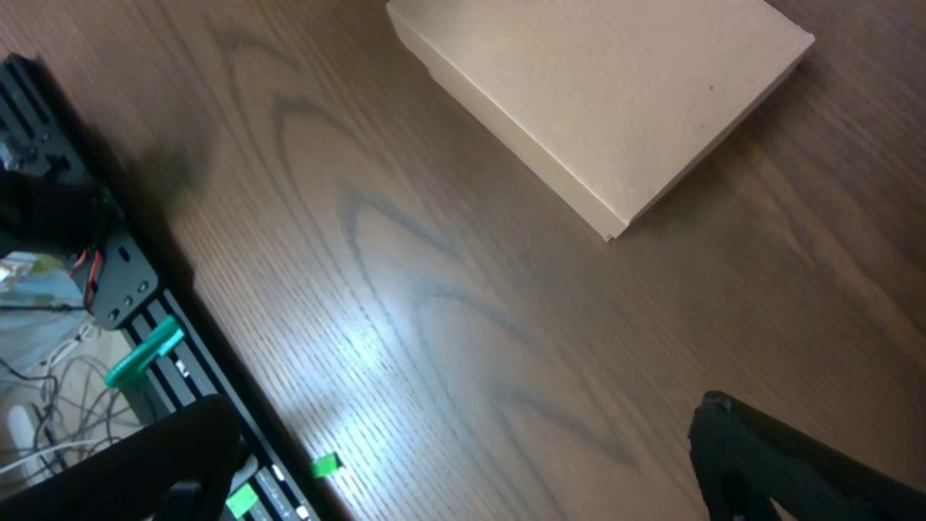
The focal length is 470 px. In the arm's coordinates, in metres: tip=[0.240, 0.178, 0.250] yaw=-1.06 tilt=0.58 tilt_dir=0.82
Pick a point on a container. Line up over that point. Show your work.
Container: pixel (608, 94)
Going straight down, the gripper lands at: (526, 346)
Error right in the image ≈ 0.050 m
Error up in the image ≈ 0.143 m
Image right, in the arm's axes = (cos(yaw), sin(yaw)) = (cos(-1.06), sin(-1.06)) = (0.489, -0.872)
Image up, in the arm's axes = (-sin(yaw), cos(yaw)) = (0.872, 0.489)
Move = error right · image right + error up · image up = 0.050 · (0.489, -0.872) + 0.143 · (0.872, 0.489) = (0.149, 0.026) m
New position = tip + move = (0.240, 0.178) + (0.149, 0.026) = (0.389, 0.204) m
Distance to move = √(0.149² + 0.026²) = 0.151 m
Already lined up (within 0.02 m)? 0.151 ≥ 0.02, so no
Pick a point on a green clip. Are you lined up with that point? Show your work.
Green clip: pixel (138, 355)
Going straight down, the gripper lands at: (526, 346)
Error right in the image ≈ -0.312 m
Error up in the image ≈ -0.013 m
Image right, in the arm's axes = (cos(yaw), sin(yaw)) = (cos(-1.06), sin(-1.06)) = (0.489, -0.872)
Image up, in the arm's axes = (-sin(yaw), cos(yaw)) = (0.872, 0.489)
Move = error right · image right + error up · image up = -0.312 · (0.489, -0.872) + (-0.013) · (0.872, 0.489) = (-0.164, 0.266) m
New position = tip + move = (0.240, 0.178) + (-0.164, 0.266) = (0.076, 0.444) m
Distance to move = √((-0.164)² + 0.266²) = 0.312 m
Lined up (within 0.02 m)? 0.312 ≥ 0.02, so no
